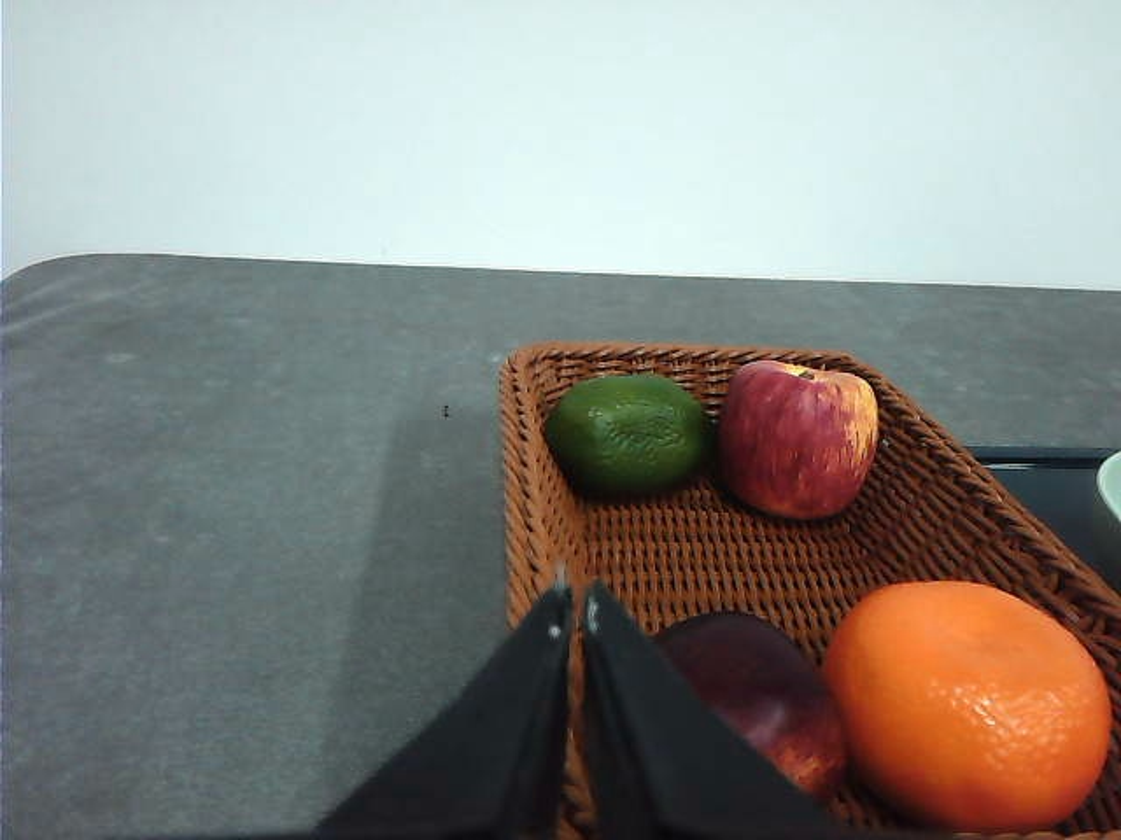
Do you know how wide the red apple at (796, 424) is?
6.7 cm
How far does the camera sit from the basket?
35.0 cm
I want to know how far the green lime at (627, 436) is from the red apple at (796, 424).
7.3 cm
